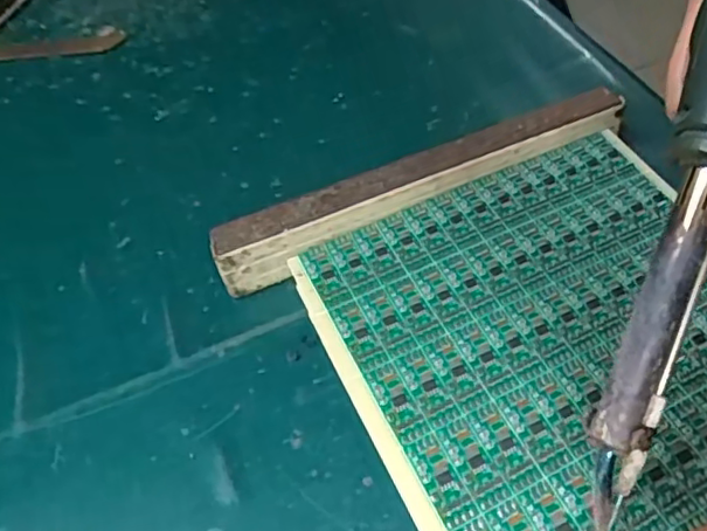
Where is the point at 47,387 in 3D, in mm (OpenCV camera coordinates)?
(-117, 47, 283)

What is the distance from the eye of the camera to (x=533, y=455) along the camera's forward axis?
222 millimetres

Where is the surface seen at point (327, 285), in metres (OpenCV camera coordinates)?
(-0.009, 0.008, 0.281)

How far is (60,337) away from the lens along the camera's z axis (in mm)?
299

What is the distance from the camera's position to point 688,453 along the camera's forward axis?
0.214 metres

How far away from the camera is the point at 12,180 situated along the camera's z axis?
37.8 centimetres

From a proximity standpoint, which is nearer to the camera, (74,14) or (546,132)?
(546,132)

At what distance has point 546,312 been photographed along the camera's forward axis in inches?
10.13

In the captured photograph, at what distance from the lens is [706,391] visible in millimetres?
227

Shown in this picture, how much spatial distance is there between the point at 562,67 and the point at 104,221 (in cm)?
26.1

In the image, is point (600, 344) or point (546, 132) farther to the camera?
point (546, 132)

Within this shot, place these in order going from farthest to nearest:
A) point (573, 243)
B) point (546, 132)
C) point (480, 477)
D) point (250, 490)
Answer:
1. point (546, 132)
2. point (573, 243)
3. point (250, 490)
4. point (480, 477)

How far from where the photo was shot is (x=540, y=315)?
10.14 inches

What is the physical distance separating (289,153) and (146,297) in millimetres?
106

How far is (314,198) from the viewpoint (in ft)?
0.966

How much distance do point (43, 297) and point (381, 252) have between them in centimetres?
15.1

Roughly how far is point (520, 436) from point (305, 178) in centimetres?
18.0

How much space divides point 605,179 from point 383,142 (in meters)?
0.121

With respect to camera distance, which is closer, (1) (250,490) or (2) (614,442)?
(2) (614,442)

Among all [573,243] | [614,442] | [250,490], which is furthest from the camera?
[573,243]

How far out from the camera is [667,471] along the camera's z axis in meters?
0.211

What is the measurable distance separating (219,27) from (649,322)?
367mm

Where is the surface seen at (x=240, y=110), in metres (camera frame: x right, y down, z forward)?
(-0.061, -0.086, 0.390)
